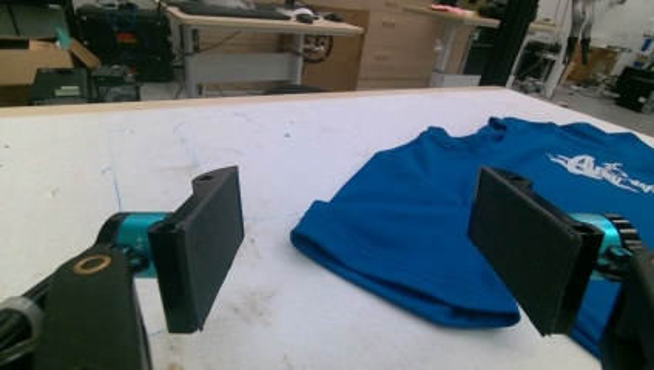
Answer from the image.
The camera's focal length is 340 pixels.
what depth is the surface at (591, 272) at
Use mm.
Estimated at 69 millimeters.

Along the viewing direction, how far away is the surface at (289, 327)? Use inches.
Roughly 5.7 inches from the viewpoint.

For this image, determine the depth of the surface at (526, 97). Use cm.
Depth: 59.8 centimeters.

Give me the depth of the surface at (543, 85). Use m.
The camera is 3.191 meters from the surface at (543, 85).

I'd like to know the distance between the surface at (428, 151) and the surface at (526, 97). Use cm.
Looks like 41.0 centimeters.

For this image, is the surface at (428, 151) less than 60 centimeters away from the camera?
yes

